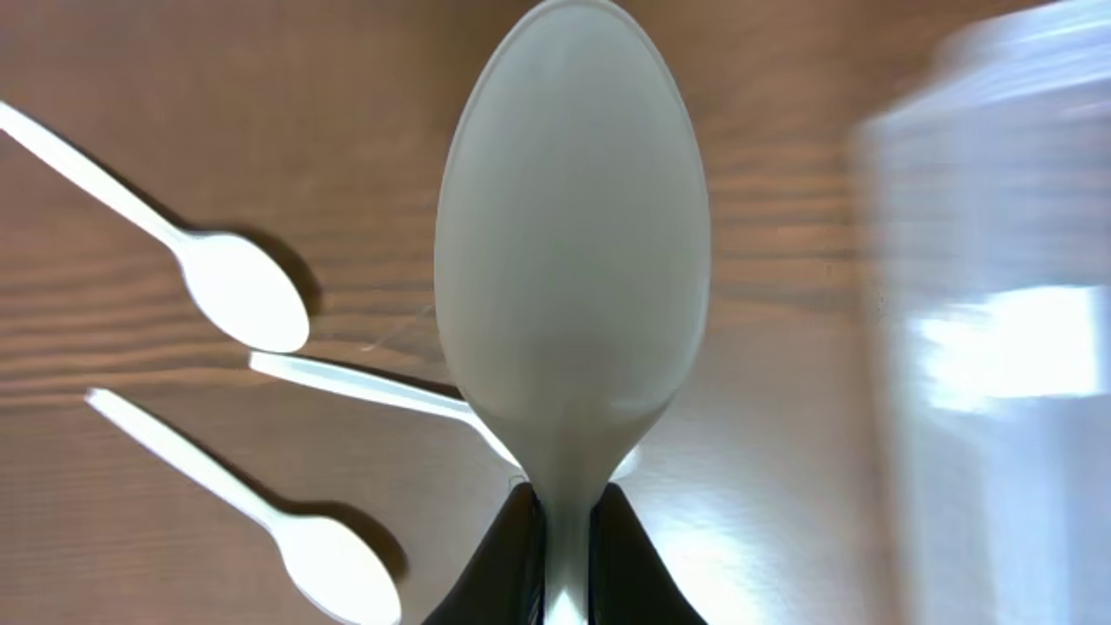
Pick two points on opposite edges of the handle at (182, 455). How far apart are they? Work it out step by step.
Physical span ≈ 10.3 cm
Endpoints: (88, 390), (277, 520)
Span in pixels = √((277 - 88)² + (520 - 390)²) = 229 px
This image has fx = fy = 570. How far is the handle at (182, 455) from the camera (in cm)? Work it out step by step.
Depth = focal length × physical span / span in pixels = 570 × 10.3 / 229 = 25.6 cm
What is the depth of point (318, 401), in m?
0.25
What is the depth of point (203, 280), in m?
0.23
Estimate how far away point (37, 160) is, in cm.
23.6
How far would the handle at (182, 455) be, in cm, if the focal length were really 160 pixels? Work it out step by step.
Depth = focal length × physical span / span in pixels = 160 × 10.3 / 229 = 7.2 cm
